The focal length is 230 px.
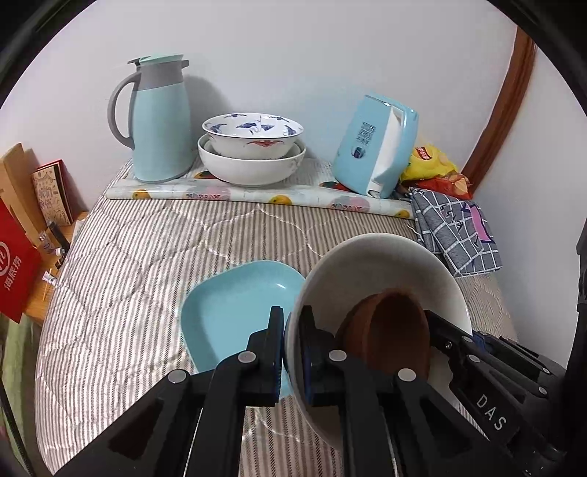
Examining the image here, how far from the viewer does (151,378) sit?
181 millimetres

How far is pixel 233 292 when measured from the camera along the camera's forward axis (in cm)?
24.7

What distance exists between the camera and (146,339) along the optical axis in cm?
20.6

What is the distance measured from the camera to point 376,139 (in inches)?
13.65

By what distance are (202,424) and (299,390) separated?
0.044 metres

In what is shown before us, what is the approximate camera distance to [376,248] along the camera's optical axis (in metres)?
0.123

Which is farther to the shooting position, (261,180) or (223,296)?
(261,180)

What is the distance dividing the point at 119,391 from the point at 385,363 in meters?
0.262

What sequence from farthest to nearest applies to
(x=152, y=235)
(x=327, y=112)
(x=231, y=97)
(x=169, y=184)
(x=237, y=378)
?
(x=327, y=112)
(x=231, y=97)
(x=169, y=184)
(x=152, y=235)
(x=237, y=378)

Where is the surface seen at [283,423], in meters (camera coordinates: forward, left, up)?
(0.182, 0.007, -0.170)

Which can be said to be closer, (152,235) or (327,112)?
(152,235)

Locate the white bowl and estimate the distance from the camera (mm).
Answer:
(370, 264), 131 mm

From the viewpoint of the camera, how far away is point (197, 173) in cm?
39.9

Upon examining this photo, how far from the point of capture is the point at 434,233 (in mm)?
357

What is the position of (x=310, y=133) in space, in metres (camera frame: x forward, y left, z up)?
(0.466, -0.048, 0.282)

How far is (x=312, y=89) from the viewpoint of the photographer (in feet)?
1.259

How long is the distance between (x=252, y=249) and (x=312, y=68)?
1.282ft

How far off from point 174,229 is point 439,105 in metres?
0.674
